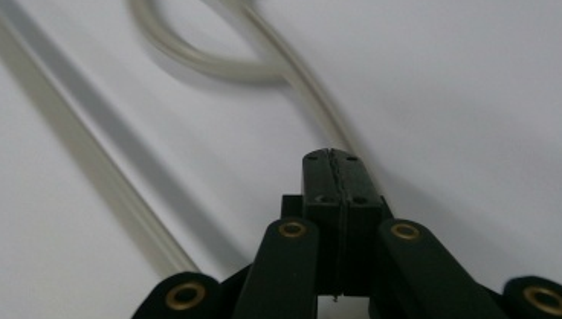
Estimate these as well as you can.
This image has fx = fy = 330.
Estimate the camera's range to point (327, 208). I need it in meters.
That's 0.075 m.

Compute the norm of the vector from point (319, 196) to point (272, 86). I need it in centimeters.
About 10.7 cm apart.

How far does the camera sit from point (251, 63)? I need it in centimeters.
Around 17.8 cm.

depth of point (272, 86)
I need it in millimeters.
174 mm, roughly.

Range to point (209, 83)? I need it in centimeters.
Estimated at 18.0 cm.

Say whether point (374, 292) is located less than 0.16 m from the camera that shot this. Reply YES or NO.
YES.

